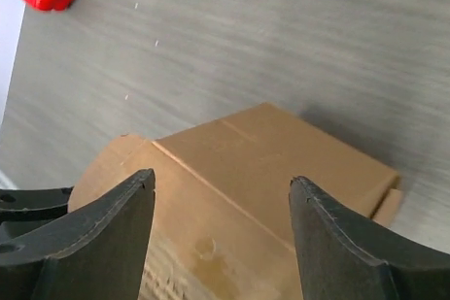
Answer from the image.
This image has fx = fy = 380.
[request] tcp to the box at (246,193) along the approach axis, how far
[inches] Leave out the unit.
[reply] 0.5
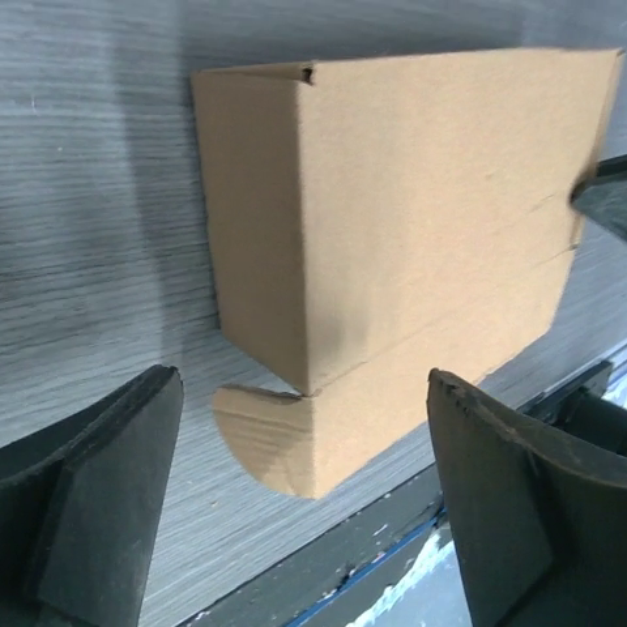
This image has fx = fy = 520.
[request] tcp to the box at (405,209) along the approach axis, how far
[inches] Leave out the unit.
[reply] 1.7
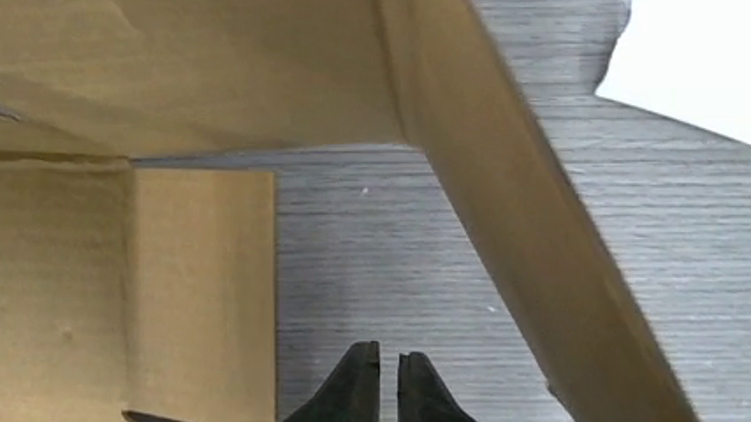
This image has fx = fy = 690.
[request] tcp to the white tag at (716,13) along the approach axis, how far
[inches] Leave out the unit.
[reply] 4.4
